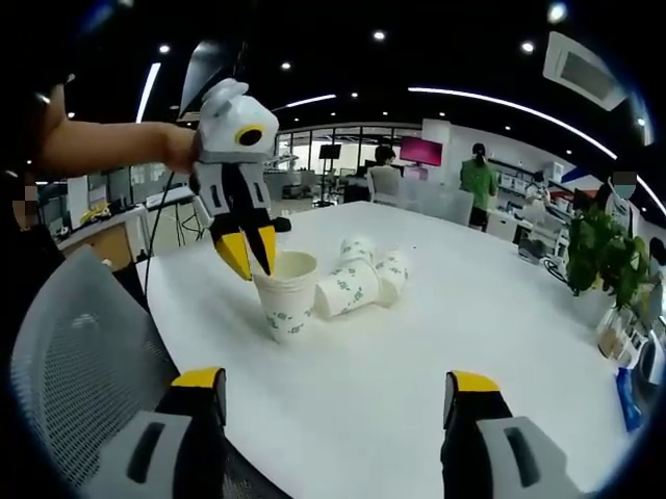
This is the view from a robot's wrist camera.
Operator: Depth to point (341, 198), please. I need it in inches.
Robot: Estimated at 185.3 inches.
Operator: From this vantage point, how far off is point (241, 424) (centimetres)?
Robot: Somewhere near 15.0 centimetres.
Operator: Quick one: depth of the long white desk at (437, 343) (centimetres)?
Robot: It's roughly 26.6 centimetres from the lens.
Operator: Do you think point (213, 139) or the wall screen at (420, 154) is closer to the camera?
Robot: Point (213, 139) is in front.
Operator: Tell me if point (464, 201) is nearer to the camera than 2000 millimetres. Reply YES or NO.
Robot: YES
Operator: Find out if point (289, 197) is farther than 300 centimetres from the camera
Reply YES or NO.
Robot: YES
